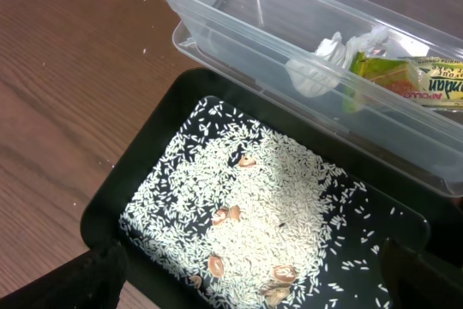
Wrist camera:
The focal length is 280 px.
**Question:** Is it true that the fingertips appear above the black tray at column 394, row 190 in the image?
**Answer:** no

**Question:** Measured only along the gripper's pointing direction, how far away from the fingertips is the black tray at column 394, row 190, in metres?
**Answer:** 0.129

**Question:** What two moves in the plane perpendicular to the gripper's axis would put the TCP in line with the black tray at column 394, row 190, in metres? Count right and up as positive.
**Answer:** (0.123, -0.058)

